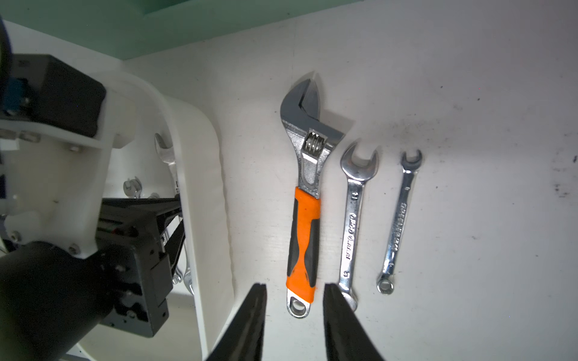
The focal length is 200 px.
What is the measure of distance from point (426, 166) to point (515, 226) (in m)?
0.075

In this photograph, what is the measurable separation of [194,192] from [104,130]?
0.062 meters

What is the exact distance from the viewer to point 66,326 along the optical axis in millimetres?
102

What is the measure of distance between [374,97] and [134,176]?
251mm

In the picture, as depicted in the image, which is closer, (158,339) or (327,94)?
(327,94)

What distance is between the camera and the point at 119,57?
0.199m

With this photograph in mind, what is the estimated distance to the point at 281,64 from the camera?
168 mm

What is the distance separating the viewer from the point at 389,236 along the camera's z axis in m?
0.173

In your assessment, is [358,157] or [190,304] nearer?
[358,157]

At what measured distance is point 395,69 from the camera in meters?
0.150

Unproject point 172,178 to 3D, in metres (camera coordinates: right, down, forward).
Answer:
(-0.122, -0.001, 0.210)

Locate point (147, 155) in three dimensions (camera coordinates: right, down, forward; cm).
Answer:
(-14.9, -2.4, 21.2)

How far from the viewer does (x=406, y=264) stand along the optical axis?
17.4 cm

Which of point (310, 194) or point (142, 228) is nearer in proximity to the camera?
point (142, 228)

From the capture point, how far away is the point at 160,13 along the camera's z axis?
14.5cm

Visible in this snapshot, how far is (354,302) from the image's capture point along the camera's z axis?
7.39 inches

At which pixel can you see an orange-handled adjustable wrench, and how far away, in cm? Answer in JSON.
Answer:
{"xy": [305, 225], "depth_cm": 17.5}

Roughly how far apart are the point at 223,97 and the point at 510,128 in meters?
0.221
